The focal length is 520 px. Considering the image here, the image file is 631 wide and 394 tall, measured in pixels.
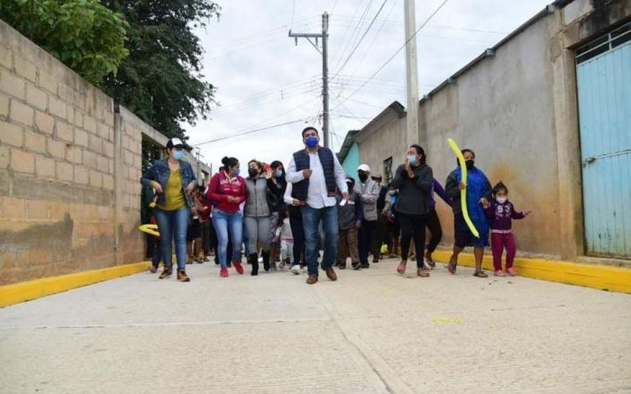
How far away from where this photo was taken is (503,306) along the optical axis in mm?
4331

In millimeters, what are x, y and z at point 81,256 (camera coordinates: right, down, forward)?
(-2986, 760, 6699)

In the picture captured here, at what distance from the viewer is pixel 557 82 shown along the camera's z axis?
21.5 feet

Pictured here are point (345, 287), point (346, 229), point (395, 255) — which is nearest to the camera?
point (345, 287)

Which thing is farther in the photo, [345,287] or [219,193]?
[219,193]

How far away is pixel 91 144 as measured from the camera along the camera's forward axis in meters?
7.34

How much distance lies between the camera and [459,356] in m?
2.85

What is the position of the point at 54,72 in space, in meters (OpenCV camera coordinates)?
(-3.10, -1.48, 6.23)

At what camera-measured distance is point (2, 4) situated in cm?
605

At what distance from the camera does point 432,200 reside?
696 centimetres

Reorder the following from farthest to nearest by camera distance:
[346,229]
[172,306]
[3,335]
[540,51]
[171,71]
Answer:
[171,71] > [346,229] > [540,51] > [172,306] > [3,335]

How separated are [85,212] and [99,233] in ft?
1.85

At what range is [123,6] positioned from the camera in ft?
57.2

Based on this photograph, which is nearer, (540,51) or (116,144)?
(540,51)

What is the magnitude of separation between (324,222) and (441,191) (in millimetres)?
2027

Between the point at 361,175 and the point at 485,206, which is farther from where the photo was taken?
the point at 361,175

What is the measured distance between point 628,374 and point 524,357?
486mm

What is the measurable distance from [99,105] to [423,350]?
254 inches

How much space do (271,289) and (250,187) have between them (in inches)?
96.9

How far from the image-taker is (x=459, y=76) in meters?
9.52

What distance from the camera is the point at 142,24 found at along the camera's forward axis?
18.5 m

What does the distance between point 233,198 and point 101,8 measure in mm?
3310

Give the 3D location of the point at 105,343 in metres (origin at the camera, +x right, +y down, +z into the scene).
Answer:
(-1.30, 0.90, 3.24)
